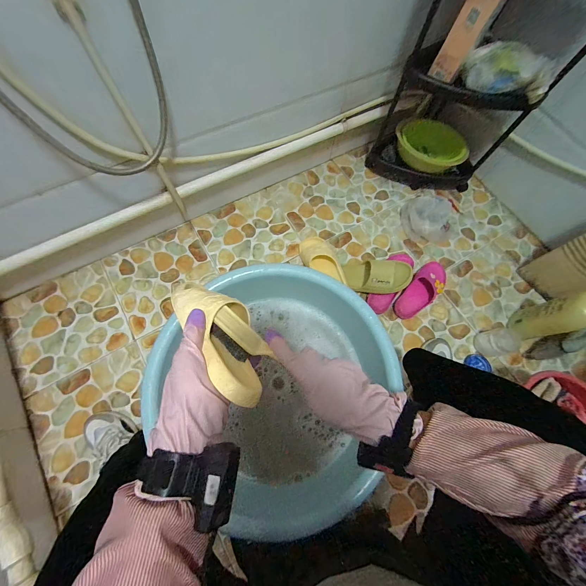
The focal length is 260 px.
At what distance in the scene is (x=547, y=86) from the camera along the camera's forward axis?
0.604 m

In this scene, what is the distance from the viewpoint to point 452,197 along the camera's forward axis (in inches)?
38.31

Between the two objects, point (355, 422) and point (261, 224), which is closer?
point (355, 422)

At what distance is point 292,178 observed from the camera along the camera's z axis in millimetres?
988

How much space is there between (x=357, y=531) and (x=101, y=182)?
91.1 centimetres

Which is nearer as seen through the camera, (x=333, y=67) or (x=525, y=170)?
(x=333, y=67)

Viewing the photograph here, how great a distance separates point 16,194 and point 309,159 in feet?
2.658

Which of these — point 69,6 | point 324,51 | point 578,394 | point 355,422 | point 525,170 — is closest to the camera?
point 355,422

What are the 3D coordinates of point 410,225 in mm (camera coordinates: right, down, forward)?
(405, -235, 917)

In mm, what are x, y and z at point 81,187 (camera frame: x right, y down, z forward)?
(-508, -253, 636)

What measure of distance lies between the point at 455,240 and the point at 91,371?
121.9 centimetres

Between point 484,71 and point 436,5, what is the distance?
17.9 cm

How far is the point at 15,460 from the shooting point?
2.037ft

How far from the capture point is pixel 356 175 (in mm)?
1004

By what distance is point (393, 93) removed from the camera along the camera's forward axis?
77.8cm

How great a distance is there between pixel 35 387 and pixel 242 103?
0.965 metres

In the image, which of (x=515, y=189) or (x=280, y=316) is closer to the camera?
(x=280, y=316)

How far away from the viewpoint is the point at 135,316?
0.797 m

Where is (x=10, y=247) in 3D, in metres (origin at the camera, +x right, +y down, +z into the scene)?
(-0.702, -0.114, 0.658)

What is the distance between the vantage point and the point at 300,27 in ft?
2.199

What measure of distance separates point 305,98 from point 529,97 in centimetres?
55.9

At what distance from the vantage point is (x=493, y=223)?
94.1 centimetres

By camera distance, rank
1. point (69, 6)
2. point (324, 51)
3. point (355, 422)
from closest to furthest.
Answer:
point (355, 422)
point (69, 6)
point (324, 51)
